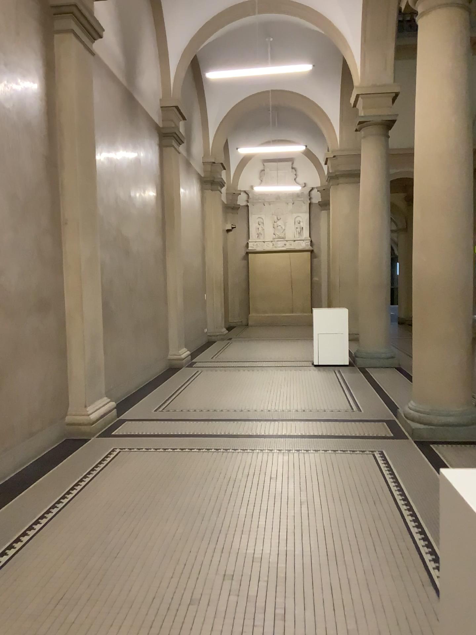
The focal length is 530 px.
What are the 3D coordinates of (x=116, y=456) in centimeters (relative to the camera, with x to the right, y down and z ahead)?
(-105, 120, 450)

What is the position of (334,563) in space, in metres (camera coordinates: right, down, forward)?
(0.50, 1.29, 2.75)

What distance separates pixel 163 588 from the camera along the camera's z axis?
257cm

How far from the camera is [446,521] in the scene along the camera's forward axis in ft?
4.08

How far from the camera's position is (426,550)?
8.86 ft

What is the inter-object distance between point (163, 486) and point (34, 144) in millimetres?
3069

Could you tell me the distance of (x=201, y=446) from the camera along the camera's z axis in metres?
4.75

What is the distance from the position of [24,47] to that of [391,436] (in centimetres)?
456

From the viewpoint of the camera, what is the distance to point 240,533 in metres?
3.09

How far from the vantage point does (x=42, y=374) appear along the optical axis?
15.9 feet

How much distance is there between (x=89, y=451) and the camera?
4637mm

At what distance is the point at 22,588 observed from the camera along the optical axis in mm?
2607

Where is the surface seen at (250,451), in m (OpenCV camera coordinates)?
(0.10, 1.18, 4.59)

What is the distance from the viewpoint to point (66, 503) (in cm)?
359

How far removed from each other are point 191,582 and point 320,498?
1.24 m

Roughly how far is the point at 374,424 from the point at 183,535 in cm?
250
